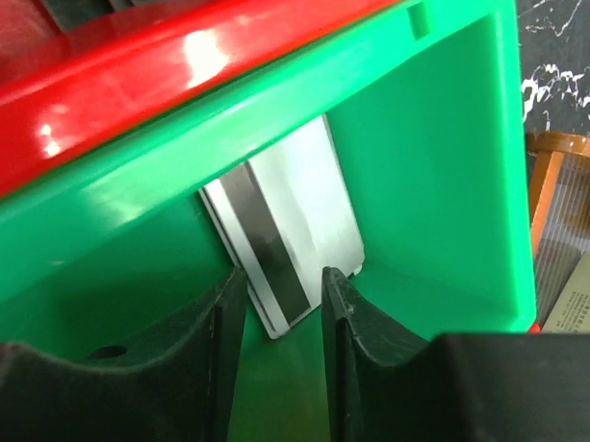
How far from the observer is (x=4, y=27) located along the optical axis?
10.4 cm

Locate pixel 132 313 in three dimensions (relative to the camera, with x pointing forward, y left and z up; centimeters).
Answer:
(14.0, 5.4, -3.1)

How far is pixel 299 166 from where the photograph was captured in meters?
0.158

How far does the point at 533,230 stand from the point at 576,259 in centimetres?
10.3

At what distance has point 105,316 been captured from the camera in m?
0.135

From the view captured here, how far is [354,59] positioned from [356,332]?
5.2 cm

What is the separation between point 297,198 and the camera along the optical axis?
0.161 metres

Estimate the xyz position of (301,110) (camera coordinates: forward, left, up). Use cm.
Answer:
(7.0, -0.1, 1.8)

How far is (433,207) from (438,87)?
0.042 metres

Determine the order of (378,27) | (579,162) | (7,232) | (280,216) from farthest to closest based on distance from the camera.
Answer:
(579,162)
(280,216)
(378,27)
(7,232)

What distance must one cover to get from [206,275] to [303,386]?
55 mm

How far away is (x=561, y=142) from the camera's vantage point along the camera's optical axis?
0.237 metres

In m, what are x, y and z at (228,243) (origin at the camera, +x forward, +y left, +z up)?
(0.151, 0.024, -0.008)

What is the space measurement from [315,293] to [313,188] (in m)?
0.045

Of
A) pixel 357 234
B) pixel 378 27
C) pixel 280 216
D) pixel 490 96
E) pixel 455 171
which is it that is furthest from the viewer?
pixel 357 234

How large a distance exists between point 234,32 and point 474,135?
78 mm

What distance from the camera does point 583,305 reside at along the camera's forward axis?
0.964 feet

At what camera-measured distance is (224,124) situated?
0.063 meters

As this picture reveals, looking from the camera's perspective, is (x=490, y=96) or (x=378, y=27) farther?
(x=490, y=96)

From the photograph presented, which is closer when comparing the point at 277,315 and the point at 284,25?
the point at 284,25

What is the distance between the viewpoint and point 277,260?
0.163m

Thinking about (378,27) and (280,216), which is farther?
(280,216)

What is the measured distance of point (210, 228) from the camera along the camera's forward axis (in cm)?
14.9
